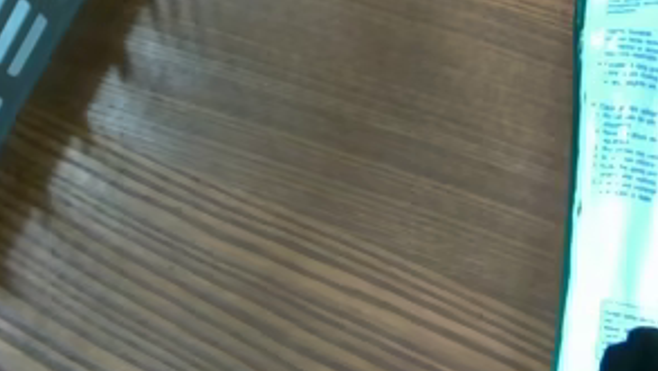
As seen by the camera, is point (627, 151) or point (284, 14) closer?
point (627, 151)

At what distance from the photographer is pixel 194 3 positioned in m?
0.329

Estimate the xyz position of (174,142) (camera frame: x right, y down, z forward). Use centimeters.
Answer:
(-7.0, -1.9, 32.4)

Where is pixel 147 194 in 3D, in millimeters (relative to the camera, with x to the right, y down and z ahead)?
(-81, 4, 322)

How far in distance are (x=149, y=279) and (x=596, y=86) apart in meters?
0.207

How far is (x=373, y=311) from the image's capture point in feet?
1.043

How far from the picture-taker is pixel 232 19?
0.329 m

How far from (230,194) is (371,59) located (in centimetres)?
8.7

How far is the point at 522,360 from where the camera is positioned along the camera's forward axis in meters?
0.316

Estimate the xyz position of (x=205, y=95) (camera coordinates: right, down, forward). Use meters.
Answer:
(-0.056, -0.041, 0.326)

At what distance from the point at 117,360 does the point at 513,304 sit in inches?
6.68

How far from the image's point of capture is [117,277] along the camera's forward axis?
0.319 metres

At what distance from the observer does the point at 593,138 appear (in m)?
0.308

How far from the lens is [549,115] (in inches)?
12.80

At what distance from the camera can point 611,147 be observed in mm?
306

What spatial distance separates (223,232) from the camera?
0.321m

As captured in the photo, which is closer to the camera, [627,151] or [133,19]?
[627,151]

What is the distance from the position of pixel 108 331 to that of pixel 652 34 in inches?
10.36

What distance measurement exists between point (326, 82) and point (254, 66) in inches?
1.31

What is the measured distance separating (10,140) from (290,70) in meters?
0.133
